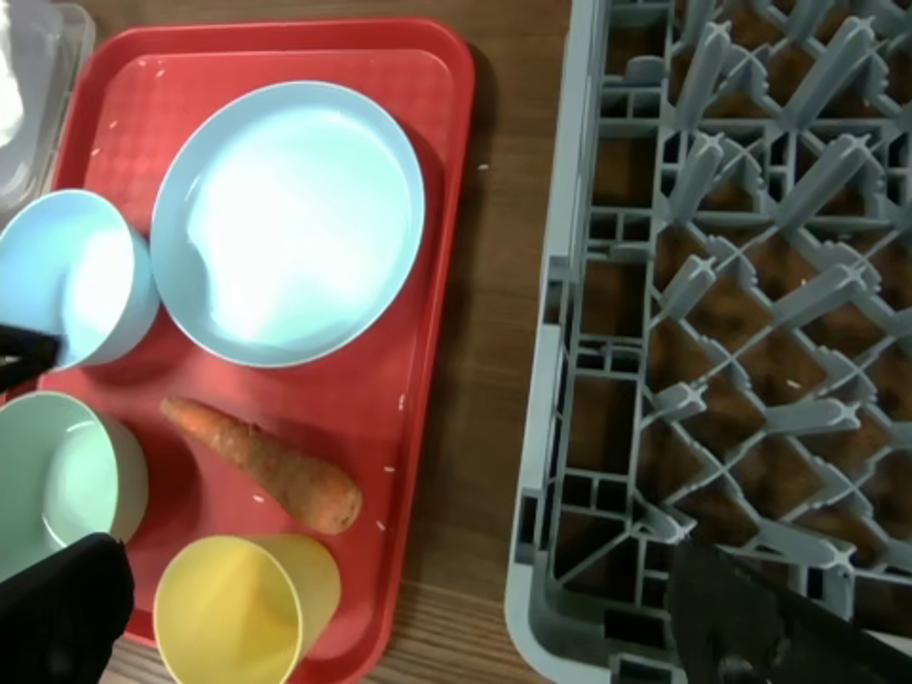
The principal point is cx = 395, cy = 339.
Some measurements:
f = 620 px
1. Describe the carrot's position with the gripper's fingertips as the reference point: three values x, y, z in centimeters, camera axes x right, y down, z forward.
[-4.3, 4.5, 23.3]
